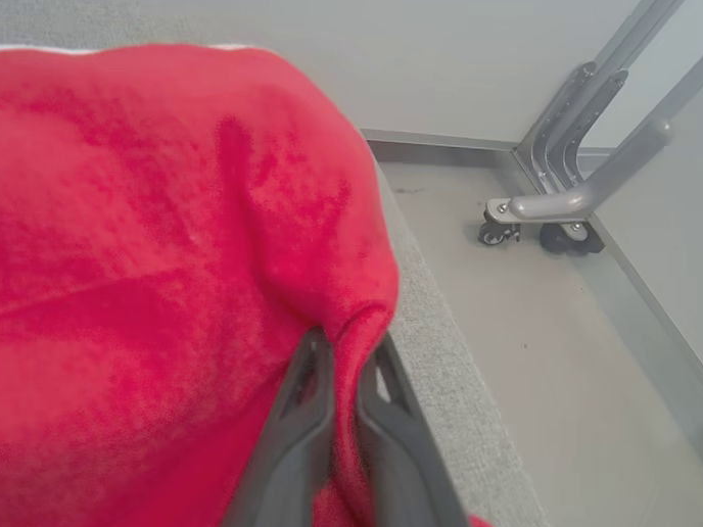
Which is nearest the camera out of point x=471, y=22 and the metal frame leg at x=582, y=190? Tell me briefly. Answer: Closer: point x=471, y=22
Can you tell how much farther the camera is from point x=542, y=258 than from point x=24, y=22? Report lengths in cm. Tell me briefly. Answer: Roughly 55.8 cm.
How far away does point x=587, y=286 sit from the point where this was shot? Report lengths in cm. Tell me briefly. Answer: Maybe 78.0 cm.
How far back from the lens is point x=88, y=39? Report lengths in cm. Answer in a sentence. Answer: That's 22.9 cm.
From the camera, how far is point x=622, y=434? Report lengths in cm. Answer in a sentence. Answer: Point x=622, y=434 sits about 63.0 cm away.
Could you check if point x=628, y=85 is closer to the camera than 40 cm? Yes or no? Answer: No
